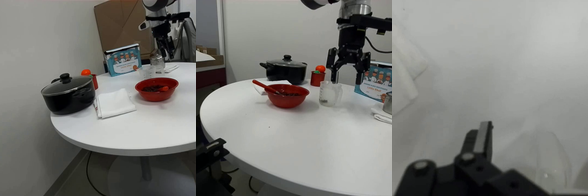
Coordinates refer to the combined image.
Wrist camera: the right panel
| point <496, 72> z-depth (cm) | 26.5 |
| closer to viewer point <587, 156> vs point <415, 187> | point <415, 187> |
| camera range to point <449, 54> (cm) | 26.7 |
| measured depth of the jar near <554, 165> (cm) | 27.1 |
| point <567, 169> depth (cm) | 27.0 |
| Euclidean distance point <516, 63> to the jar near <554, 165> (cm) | 11.4 |
